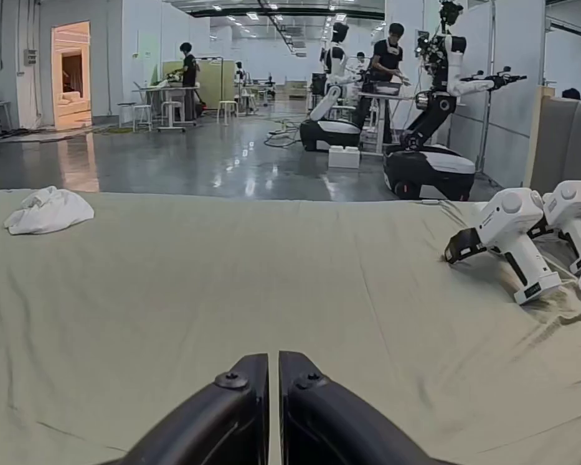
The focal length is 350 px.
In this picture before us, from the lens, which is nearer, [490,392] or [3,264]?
[490,392]

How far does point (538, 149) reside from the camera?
900 millimetres

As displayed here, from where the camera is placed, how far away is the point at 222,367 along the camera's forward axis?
1.352 feet

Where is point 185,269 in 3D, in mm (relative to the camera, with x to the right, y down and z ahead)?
(-192, 70, 628)

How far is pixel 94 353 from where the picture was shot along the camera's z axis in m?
0.406

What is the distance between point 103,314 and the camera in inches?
19.07

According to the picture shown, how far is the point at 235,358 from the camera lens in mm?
429

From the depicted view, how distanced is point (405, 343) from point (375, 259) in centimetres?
25.0

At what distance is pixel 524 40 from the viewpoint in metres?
2.116

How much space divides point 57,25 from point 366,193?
7.257 m

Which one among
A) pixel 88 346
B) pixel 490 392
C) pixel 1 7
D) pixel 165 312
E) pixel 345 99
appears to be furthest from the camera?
pixel 1 7

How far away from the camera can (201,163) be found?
11.723ft

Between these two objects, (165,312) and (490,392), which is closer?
(490,392)

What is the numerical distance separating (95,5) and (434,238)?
25.296 ft

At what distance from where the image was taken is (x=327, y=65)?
381.5cm

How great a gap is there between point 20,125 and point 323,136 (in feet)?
20.109

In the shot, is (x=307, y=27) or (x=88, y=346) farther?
(x=307, y=27)

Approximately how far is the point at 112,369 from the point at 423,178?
7.988 ft

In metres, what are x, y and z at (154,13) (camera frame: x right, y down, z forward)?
(-2.814, -4.501, 6.031)

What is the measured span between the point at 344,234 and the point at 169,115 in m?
5.632

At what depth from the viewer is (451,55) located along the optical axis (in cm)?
210.0

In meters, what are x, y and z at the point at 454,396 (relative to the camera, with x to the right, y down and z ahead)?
(0.195, 0.198, 0.367)

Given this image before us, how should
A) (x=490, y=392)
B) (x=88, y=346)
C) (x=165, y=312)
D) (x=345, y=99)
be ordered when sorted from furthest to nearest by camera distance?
(x=345, y=99), (x=165, y=312), (x=88, y=346), (x=490, y=392)
